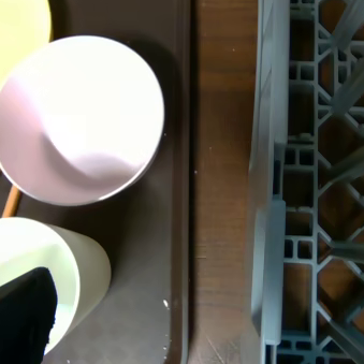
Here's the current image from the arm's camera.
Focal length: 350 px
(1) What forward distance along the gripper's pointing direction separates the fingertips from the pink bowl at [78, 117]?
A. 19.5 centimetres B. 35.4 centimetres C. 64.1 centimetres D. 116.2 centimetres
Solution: A
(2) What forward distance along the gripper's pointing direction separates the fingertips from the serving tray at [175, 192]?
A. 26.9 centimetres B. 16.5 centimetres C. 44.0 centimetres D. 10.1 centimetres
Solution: B
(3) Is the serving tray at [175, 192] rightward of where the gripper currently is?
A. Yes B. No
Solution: B
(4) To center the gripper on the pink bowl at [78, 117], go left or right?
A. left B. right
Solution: A
